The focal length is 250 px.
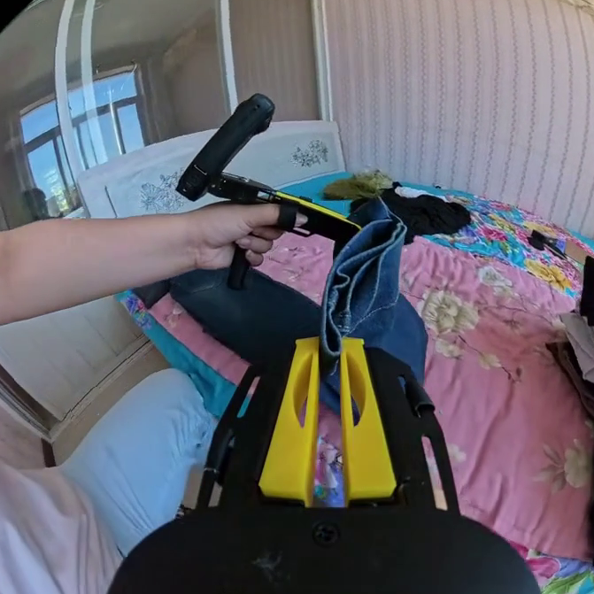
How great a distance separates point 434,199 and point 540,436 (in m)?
1.280

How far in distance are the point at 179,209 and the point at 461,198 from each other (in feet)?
5.809

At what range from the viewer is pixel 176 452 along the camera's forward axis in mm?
393

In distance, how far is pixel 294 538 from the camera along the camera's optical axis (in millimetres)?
36

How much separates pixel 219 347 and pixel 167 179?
1.091 meters

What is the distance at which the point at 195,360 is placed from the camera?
0.598 meters

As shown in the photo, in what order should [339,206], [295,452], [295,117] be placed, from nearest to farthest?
[295,452], [339,206], [295,117]

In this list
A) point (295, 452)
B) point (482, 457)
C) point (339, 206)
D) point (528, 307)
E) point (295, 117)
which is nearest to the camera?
point (295, 452)

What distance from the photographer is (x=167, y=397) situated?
469mm

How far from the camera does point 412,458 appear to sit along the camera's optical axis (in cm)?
5.4

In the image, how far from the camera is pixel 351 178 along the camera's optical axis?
1.576 metres

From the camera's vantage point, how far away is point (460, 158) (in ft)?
4.924

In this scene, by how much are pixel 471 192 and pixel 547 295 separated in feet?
4.561

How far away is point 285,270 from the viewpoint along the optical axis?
2.680 feet

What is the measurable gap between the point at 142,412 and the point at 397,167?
2317mm

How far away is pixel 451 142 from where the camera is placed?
4.897 ft

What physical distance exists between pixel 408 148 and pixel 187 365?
2169mm

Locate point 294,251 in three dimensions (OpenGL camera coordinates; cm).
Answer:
(-1.2, 16.8, -92.4)

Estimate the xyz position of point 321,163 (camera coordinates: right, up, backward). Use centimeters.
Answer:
(18.2, 114.1, -197.5)

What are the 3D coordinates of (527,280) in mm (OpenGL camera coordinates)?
(800, 98, -638)

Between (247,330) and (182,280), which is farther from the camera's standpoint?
(182,280)

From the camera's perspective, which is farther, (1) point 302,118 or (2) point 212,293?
(1) point 302,118
